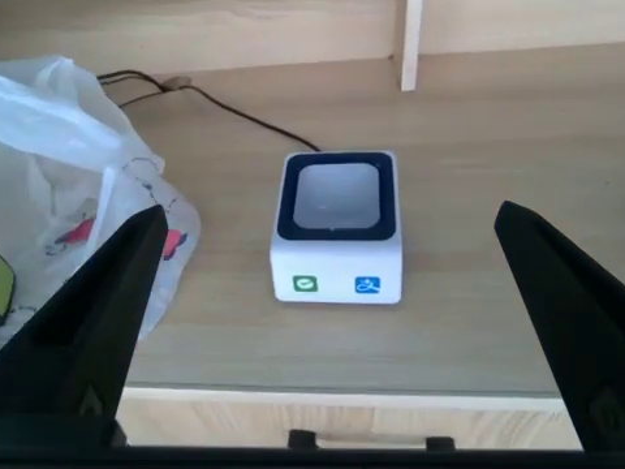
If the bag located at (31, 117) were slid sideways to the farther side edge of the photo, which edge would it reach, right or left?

Right.

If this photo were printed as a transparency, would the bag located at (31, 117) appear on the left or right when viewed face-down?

Right.

